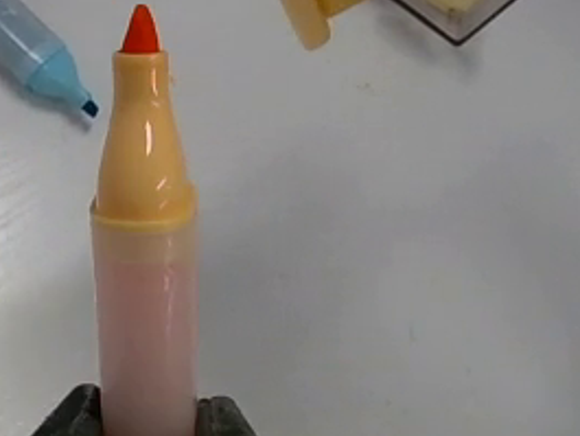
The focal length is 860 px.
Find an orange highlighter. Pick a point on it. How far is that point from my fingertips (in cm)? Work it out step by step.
Where the fingertips would meet: pixel (154, 408), depth ≈ 14.9 cm
Orange highlighter: pixel (145, 202), depth ≈ 10.9 cm
Forward = object depth − fingertip depth = 10.9 − 14.9 = -4.0 cm
Right of the fingertips ≈ 0.1 cm
Down from the fingertips ≈ -3.0 cm
Total distance = √(forward² + right² + down²) = √((-4.0)² + 0.1² + (-3.0)²) = 5.0 cm
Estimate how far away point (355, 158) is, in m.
0.384
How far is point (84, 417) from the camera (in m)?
0.124
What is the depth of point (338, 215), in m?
0.366
